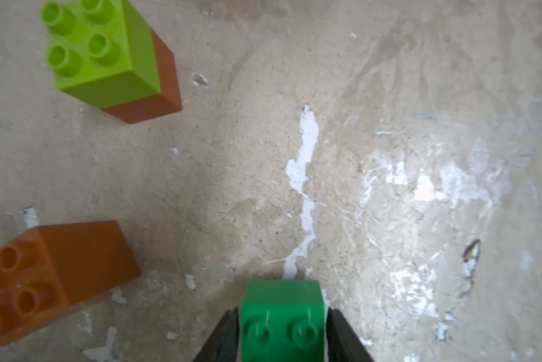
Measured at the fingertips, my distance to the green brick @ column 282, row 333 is 0.011m.
